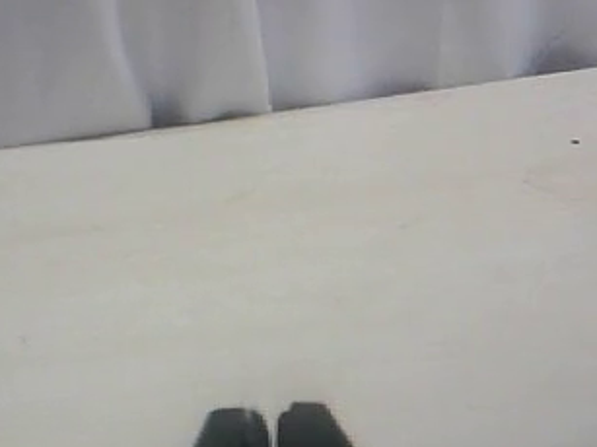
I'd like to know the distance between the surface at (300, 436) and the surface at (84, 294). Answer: 416 mm
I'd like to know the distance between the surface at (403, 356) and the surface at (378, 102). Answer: 284 mm
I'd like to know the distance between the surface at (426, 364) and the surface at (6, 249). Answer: 260 mm
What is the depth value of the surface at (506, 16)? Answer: 680 mm
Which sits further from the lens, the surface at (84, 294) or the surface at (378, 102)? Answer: The surface at (378, 102)
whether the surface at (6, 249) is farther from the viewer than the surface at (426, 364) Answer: Yes
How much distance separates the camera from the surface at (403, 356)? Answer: 441 mm
